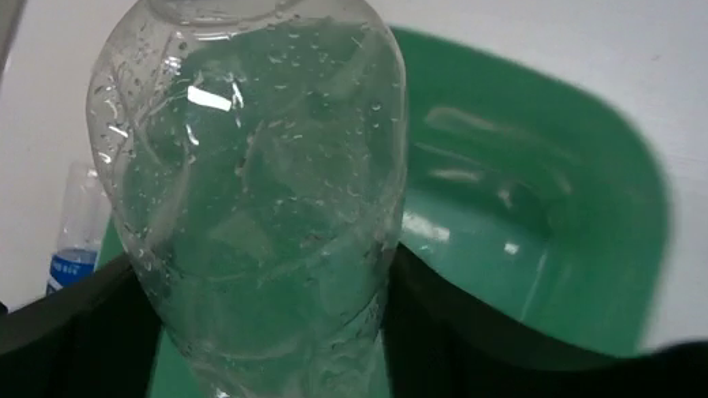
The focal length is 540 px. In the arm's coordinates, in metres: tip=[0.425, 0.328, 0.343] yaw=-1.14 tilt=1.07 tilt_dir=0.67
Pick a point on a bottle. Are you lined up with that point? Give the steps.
Bottle: at (249, 255)
Where the gripper would land if lowered straight down: (274, 240)
Offset right in the image ~ 0.008 m, after correcting for the viewing angle (in raw pixels, the point is left of the landing spot)
Offset up in the image ~ -0.004 m
Image right, in the arm's axes = (cos(yaw), sin(yaw)) = (cos(-1.14), sin(-1.14)) = (0.418, -0.909)
Image up, in the arm's axes = (-sin(yaw), cos(yaw)) = (0.909, 0.418)
Move = offset right * image right + offset up * image up = 0.008 * (0.418, -0.909) + (-0.004) * (0.909, 0.418) = (0.000, -0.009) m
New position = tip + move = (0.425, 0.328) + (0.000, -0.009) = (0.425, 0.319) m
Length of the move = sqrt(0.000**2 + (-0.009)**2) = 0.009 m
Lined up (within 0.02 m)? 0.009 < 0.02, so yes
